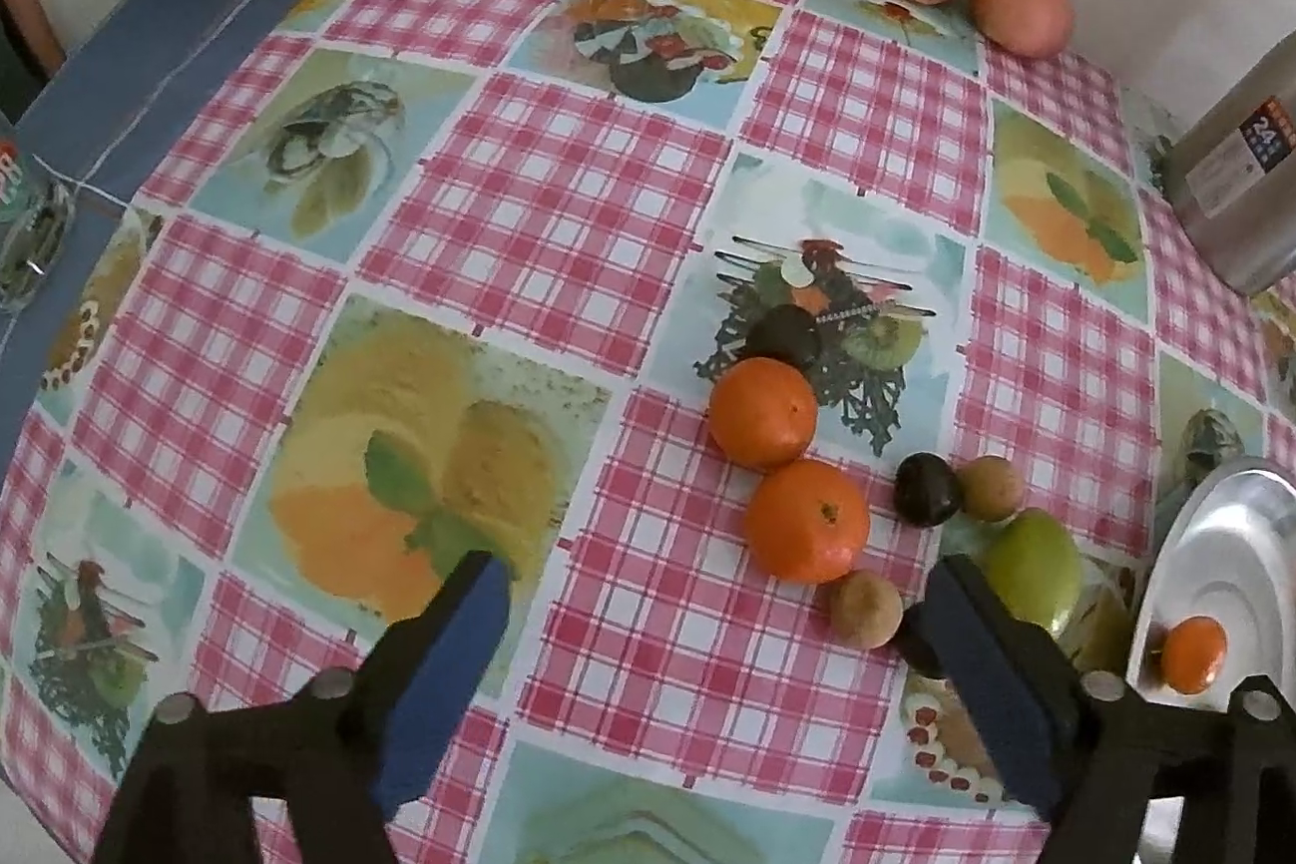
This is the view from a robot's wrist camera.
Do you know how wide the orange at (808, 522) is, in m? 0.037 m.
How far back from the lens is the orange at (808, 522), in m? 0.177 m.
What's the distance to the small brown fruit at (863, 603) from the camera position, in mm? 183 mm.
